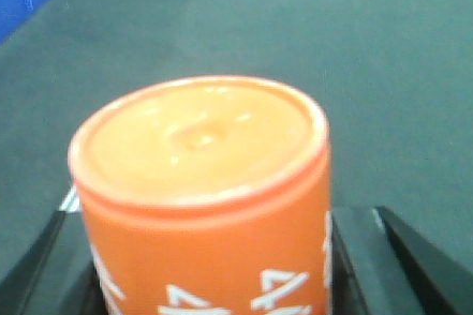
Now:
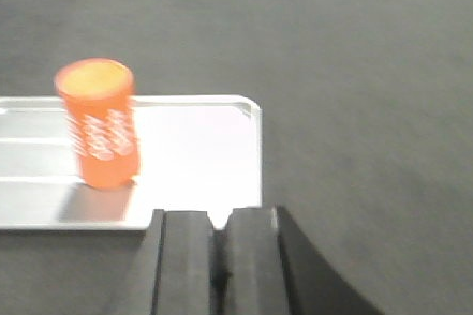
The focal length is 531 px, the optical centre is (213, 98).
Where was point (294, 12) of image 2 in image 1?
[356, 83]
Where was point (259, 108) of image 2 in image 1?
hidden
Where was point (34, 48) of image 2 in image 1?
hidden
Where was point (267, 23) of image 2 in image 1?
[331, 93]
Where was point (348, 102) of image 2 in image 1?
[405, 176]
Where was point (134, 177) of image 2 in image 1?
hidden
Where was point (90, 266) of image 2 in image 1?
out of view
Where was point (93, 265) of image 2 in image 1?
out of view
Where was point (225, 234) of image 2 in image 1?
on the gripper
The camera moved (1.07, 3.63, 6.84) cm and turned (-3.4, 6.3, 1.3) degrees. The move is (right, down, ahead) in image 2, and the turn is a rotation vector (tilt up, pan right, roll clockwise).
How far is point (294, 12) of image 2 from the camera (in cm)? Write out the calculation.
Match in image 1: (356, 83)
Lens distortion: small
Without the rotation = (356, 83) rotated by (3.4, -6.3, -1.3) degrees = (295, 50)
Shift in y = 50 - 12 = 38 px
Pixels from centre = 50 - 98 = -48 px
Depth = (focal length × move down - pixels from centre × move ahead) / shift = (531 × 3.63 - (-48) × 6.84) / 38 = (1927.53 - (-328.32)) / 38 = 2255.85 / 38 = 59.4 cm
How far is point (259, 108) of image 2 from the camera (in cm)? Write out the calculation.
Match in image 1: hidden, so can't triangulate
Estimated depth ≈ 44.9 cm
